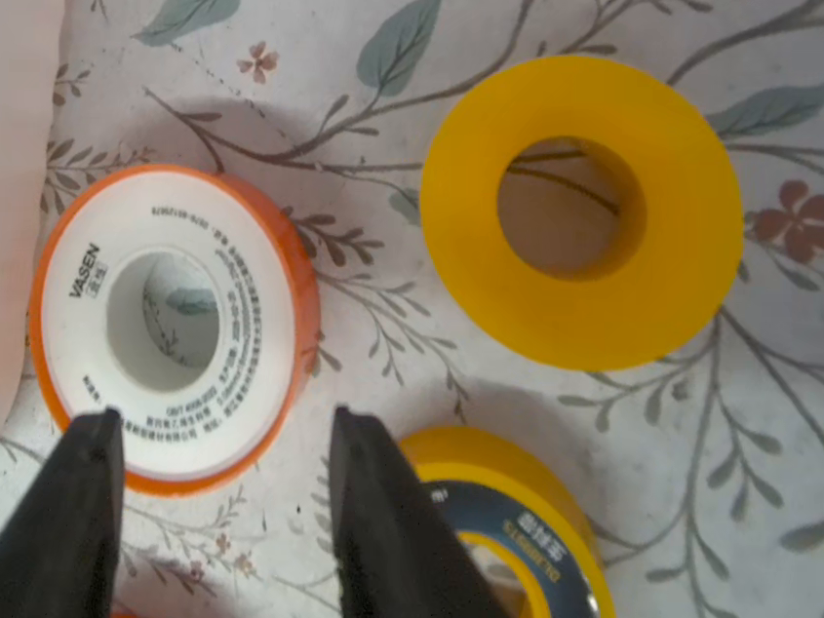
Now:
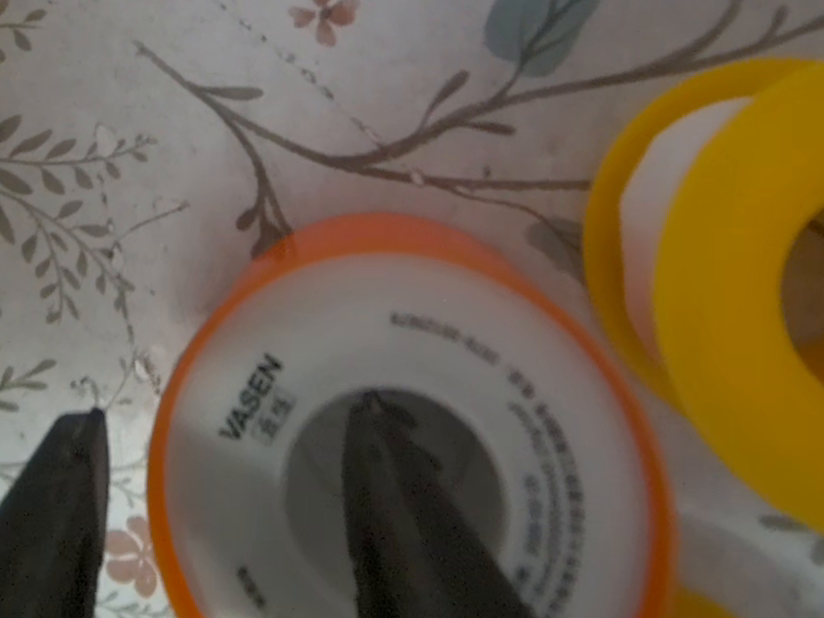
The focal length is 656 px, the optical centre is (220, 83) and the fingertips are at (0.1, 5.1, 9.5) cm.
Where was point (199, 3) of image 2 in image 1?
[182, 61]
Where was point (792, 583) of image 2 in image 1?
[585, 444]
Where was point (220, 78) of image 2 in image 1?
[195, 108]
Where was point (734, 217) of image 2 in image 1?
[462, 163]
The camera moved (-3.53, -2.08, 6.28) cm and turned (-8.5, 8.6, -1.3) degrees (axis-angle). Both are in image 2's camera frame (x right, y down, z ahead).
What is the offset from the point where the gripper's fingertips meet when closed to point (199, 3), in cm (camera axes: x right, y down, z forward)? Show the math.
In image 1: (182, 61)
Lens distortion: small
With the camera's turn undone = (182, 61) rotated by (8.5, -8.6, 1.3) degrees = (82, -41)
Shift in x = 82 - 199 = -117 px
Pixels from centre = 82 - 220 = -138 px
Depth = (focal length * move right - pixels from centre * move ahead) / shift = (656 * (-3.53) - (-138) * 6.28) / (-117) = (-2315.68 - (-866.64)) / (-117) = -1449.04 / (-117) = 12.4 cm
Right of the camera = (x - centre x) * depth / focal length = (199 - 220) * 12.4 / 656 = -0.4 cm
Down from the camera = (y - centre y) * depth / focal length = (3 - 83) * 12.4 / 656 = -1.5 cm
From the fingertips = (right, down, depth) - fingertips = (-0.4, -1.5, 12.4) - (0.1, 5.1, 9.5) = (-0.5, -6.6, 2.9) cm
Between the fingers? no
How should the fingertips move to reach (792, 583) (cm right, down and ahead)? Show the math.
In image 1: (585, 444)
Lens distortion: small
With the camera's turn undone = (585, 444) rotated by (8.5, -8.6, 1.3) degrees = (441, 314)
Shift in x = 441 - 792 = -351 px
Pixels from centre = 441 - 220 = 221 px
Depth = (focal length * move right - pixels from centre * move ahead) / shift = (656 * (-3.53) - 221 * 6.28) / (-351) = (-2315.68 - 1387.88) / (-351) = -3703.56 / (-351) = 10.6 cm
Right of the camera ≈ 9.3 cm
Down from the camera ≈ 7.6 cm
From the fingertips = (right, down, depth) - fingertips = (9.3, 7.6, 10.6) - (0.1, 5.1, 9.5) = (9.2, 2.5, 1.1) cm
Between the fingers? no
